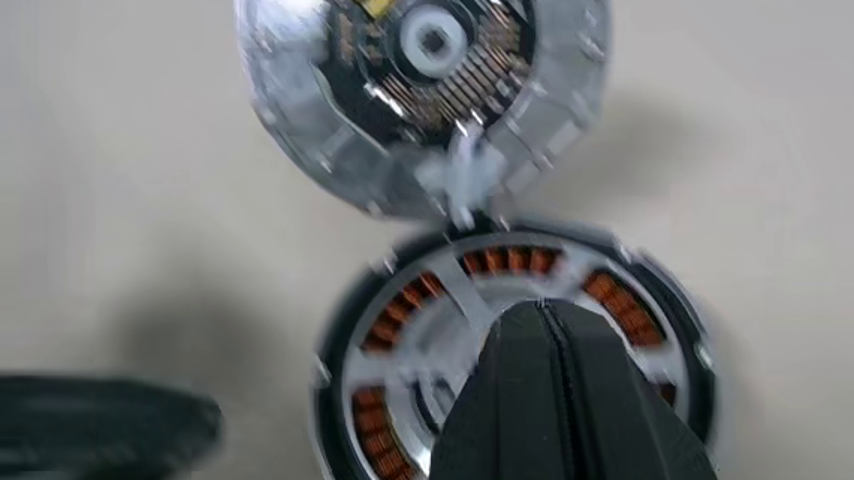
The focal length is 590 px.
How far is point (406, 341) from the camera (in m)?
0.150
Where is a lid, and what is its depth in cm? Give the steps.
Pixel: (424, 35)
Endpoints: (244, 60), (604, 60)
Size in the image = 604 - 244 = 360 px
Physical size ≈ 9.0 cm
Depth = focal length × physical size / size in the image = 590 × 9.0 / 360 = 14.8 cm
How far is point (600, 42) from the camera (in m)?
0.151
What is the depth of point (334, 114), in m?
0.147
